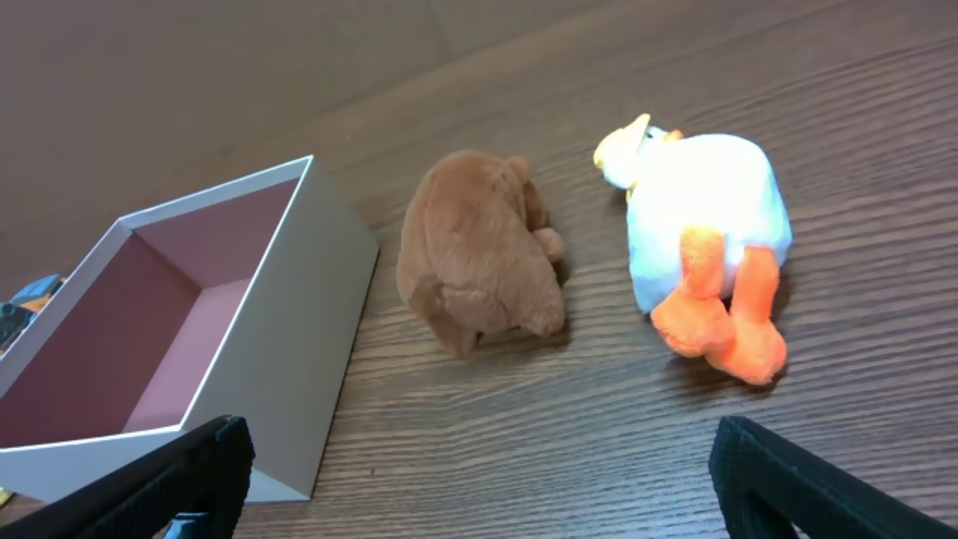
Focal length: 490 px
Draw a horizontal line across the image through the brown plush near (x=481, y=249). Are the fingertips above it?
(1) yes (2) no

(2) no

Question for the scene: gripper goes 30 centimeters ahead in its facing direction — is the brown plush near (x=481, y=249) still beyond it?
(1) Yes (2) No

(2) No

